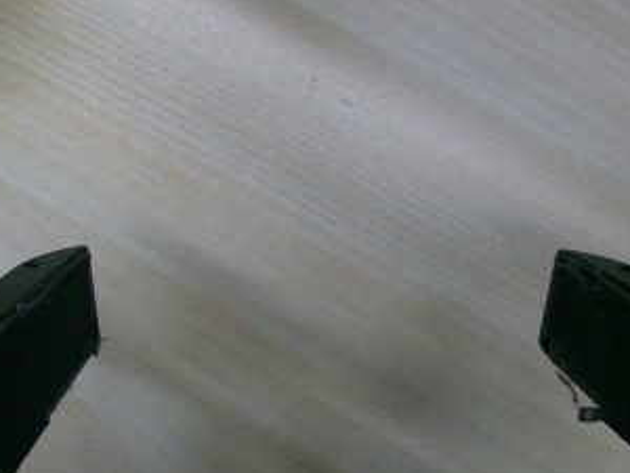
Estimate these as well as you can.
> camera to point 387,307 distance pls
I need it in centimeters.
11.9 cm
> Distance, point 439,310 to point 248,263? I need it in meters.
0.050 m
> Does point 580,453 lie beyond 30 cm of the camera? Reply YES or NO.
NO
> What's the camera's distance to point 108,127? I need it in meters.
0.116 m
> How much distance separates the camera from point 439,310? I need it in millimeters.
120 mm
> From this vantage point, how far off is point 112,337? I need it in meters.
0.111 m
